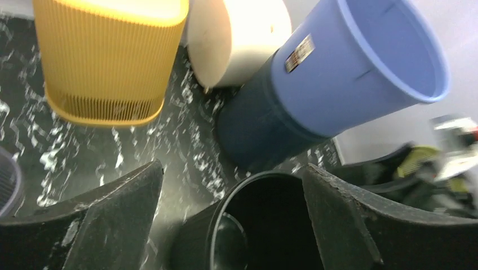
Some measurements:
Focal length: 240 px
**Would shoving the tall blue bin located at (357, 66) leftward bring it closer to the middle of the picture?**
Yes

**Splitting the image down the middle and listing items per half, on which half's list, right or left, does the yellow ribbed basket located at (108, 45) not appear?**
Right

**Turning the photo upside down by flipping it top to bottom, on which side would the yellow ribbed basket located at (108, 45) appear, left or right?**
Left

